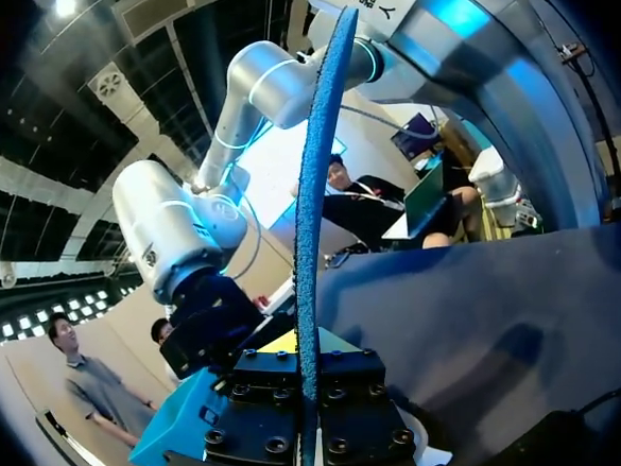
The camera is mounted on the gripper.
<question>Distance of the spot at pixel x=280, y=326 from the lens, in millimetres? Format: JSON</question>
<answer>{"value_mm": 182}</answer>
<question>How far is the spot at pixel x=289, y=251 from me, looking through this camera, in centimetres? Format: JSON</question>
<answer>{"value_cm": 228.2}</answer>
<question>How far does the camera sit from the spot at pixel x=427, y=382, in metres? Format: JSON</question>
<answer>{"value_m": 0.196}</answer>
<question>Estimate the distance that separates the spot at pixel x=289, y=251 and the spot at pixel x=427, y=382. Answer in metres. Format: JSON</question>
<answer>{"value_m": 2.117}</answer>
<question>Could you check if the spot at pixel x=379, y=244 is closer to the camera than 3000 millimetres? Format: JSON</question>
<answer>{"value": true}</answer>
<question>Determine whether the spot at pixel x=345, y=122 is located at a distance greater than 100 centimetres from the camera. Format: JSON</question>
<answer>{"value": true}</answer>
